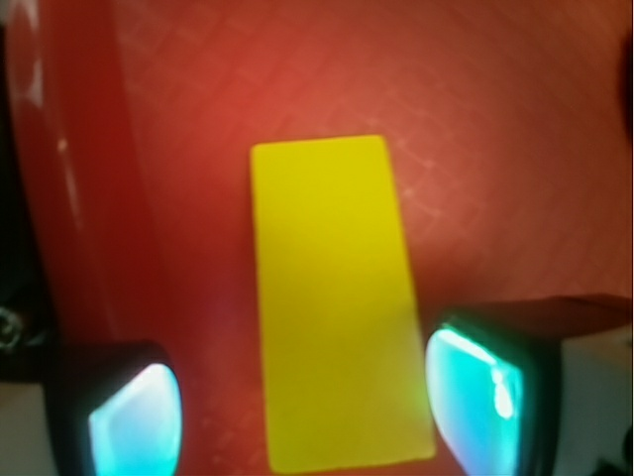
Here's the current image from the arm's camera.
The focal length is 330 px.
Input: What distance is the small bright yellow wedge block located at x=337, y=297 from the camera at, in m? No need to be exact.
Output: 0.08m
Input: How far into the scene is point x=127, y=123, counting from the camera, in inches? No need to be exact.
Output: 3in
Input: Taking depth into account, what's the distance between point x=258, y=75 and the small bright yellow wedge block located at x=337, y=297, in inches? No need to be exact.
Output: 2in
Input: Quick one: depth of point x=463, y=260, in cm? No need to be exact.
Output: 9cm
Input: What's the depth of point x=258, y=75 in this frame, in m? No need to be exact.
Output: 0.08m
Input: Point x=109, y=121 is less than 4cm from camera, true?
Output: no
